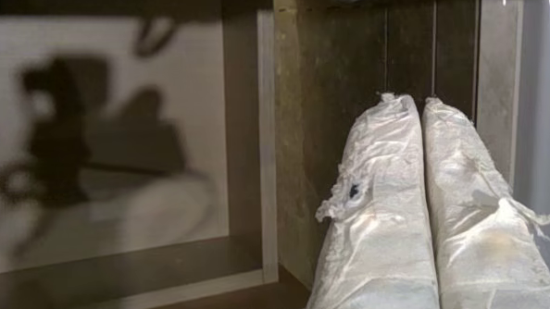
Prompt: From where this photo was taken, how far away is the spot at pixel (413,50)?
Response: Roughly 57.4 cm.

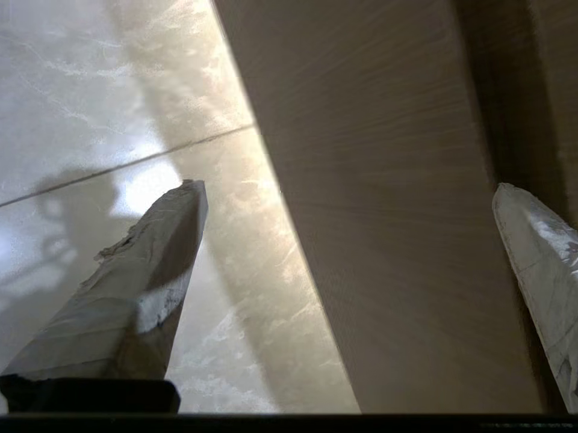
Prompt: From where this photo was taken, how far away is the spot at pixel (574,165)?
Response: Roughly 12.1 cm.

